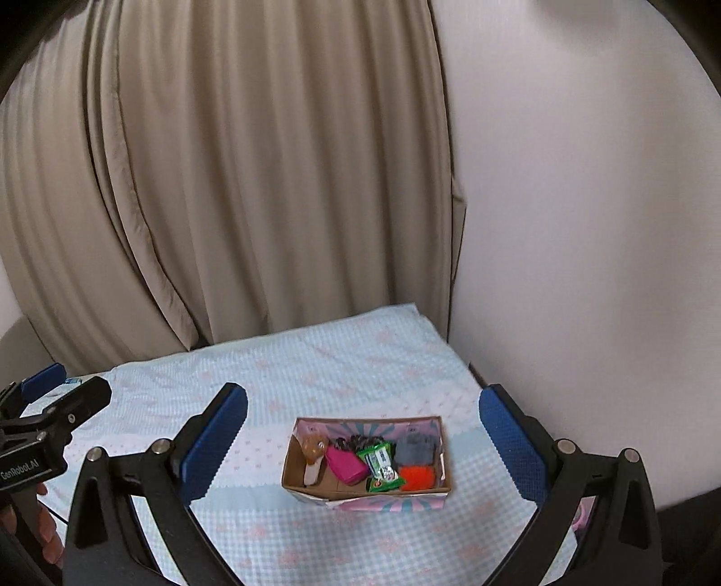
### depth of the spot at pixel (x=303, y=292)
The depth is 99.9 centimeters.

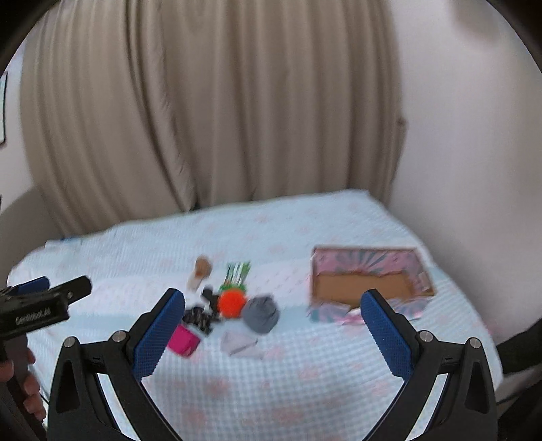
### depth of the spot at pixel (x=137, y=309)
The depth is 50.3 centimeters.

